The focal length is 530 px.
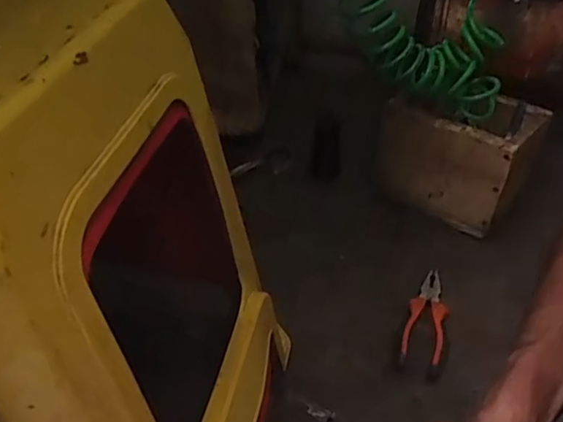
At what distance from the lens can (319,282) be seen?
742mm

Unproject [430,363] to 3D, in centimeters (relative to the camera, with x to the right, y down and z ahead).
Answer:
(18.3, 18.8, 65.5)

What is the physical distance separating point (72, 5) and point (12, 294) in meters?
0.171

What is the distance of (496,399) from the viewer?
0.329m

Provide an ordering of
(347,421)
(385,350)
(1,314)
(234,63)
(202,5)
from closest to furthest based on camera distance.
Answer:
(1,314) → (347,421) → (385,350) → (202,5) → (234,63)

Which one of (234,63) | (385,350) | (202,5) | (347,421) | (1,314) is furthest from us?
(234,63)

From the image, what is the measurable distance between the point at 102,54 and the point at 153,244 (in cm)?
45.5

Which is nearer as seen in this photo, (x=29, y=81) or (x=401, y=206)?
(x=29, y=81)

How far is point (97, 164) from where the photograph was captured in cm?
27.6

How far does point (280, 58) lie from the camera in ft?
3.778

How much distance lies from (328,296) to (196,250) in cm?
19.4

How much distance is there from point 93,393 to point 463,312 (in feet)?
1.837

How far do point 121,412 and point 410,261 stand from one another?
1.839 ft

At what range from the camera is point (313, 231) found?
2.643ft

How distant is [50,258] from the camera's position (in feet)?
0.788

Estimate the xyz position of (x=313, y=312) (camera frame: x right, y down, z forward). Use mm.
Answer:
(43, 137, 709)

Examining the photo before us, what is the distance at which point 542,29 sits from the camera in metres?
0.832

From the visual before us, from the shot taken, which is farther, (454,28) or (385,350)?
(454,28)

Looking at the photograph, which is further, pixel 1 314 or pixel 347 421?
pixel 347 421

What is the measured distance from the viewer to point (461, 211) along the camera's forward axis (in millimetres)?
812

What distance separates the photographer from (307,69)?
3.869ft

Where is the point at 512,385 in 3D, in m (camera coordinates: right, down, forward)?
(0.142, 0.107, 0.330)

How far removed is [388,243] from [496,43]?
12.34 inches
